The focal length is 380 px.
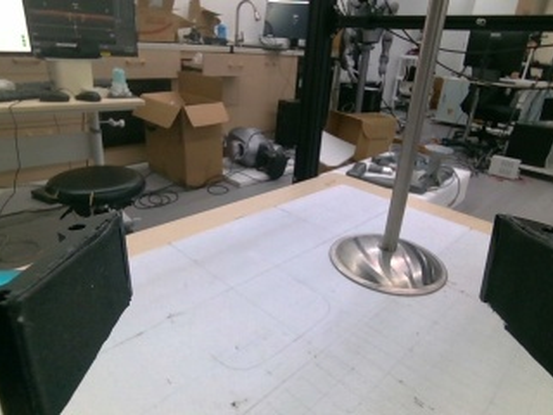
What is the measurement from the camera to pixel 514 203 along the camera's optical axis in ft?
8.578

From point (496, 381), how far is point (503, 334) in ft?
0.237

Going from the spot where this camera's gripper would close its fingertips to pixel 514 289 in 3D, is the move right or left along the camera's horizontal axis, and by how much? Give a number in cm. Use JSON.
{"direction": "right", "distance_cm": 4.6}

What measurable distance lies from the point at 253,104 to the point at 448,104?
99.68 inches

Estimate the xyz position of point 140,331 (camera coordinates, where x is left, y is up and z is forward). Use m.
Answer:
(0.127, -0.116, 0.347)

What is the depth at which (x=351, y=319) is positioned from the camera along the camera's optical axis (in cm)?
38.8

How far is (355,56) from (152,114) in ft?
8.209

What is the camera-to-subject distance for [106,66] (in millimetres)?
2269

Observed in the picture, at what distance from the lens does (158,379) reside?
11.80 inches

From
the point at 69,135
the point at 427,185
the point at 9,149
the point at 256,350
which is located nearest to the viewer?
the point at 256,350

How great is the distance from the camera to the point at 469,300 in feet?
1.423

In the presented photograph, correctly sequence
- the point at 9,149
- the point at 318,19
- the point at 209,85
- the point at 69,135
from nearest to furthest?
the point at 318,19
the point at 9,149
the point at 69,135
the point at 209,85

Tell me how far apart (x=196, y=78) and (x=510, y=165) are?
258.6 cm

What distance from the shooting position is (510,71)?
369.1 centimetres

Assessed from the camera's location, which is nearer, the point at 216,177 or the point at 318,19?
the point at 318,19

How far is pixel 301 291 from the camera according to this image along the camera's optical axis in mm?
425

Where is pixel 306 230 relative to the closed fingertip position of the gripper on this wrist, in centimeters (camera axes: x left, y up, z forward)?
(-3.8, -2.8, 45.4)

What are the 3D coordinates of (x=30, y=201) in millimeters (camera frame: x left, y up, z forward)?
(1407, 34, 2095)

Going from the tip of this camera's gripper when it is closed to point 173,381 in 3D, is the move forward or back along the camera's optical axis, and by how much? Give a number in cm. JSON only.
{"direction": "forward", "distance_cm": 18.6}

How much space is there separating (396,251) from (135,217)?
1752mm

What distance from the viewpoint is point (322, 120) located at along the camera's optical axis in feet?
5.154

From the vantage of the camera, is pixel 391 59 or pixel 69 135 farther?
pixel 391 59

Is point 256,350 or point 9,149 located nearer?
point 256,350

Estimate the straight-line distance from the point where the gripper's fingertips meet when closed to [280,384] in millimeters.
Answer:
235

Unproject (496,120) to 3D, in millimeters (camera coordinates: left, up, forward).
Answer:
(-2199, 872, 3778)

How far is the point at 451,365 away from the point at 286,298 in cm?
17.0

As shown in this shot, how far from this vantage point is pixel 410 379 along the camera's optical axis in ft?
1.051
